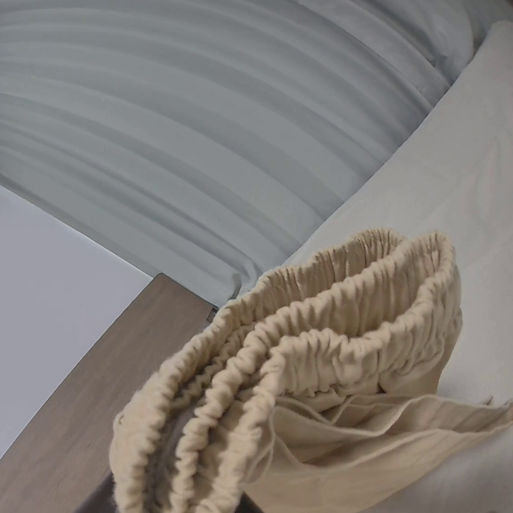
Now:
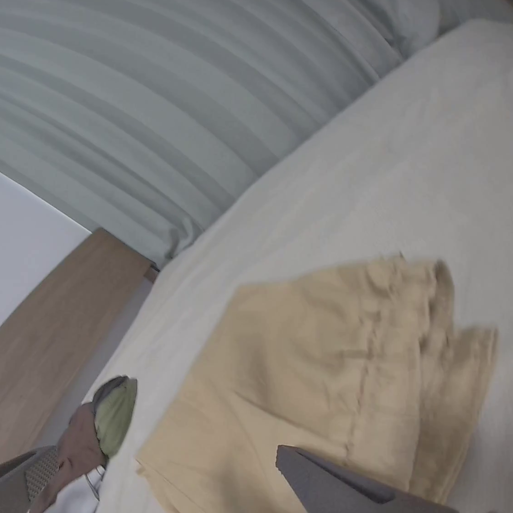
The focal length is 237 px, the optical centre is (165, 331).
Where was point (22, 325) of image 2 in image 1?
[90, 374]
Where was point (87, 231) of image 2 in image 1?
[148, 276]
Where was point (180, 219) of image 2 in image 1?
[242, 263]
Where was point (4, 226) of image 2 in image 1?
[67, 273]
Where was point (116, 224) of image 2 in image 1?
[178, 270]
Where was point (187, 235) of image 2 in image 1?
[250, 279]
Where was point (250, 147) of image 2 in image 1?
[312, 189]
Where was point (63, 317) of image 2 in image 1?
[130, 366]
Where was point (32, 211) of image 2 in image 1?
[93, 258]
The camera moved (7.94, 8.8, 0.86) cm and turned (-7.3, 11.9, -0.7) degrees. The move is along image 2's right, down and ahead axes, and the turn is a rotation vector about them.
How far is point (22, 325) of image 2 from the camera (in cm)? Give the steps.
Same point in image 1: (90, 374)
Lens distortion: too large to triangulate
Depth by eye ≈ 94.6 cm
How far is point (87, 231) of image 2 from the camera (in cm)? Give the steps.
Same point in image 1: (148, 276)
Lens distortion: too large to triangulate
Depth by eye ≈ 133.7 cm
